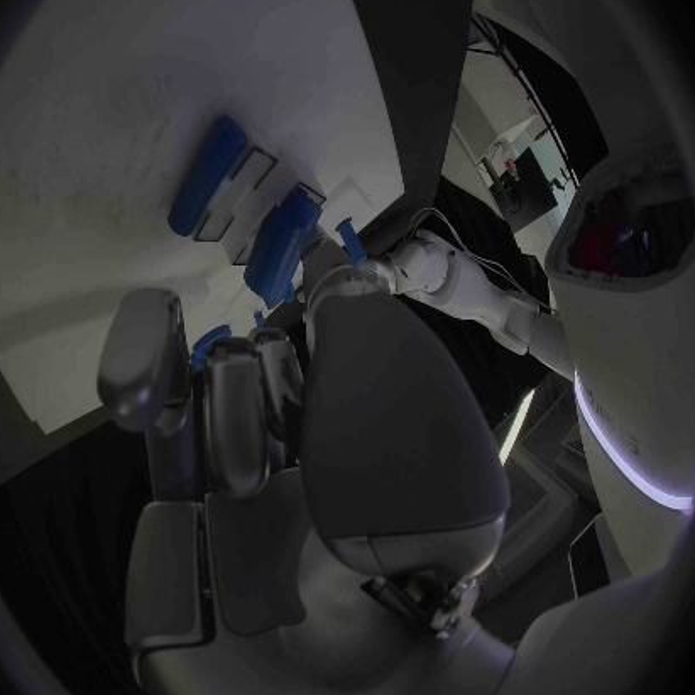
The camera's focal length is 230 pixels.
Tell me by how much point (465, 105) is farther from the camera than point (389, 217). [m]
0.582 m.
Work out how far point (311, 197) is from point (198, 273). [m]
0.098 m.
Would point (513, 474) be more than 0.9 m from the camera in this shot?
Yep.
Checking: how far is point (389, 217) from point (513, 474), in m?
2.788 m.
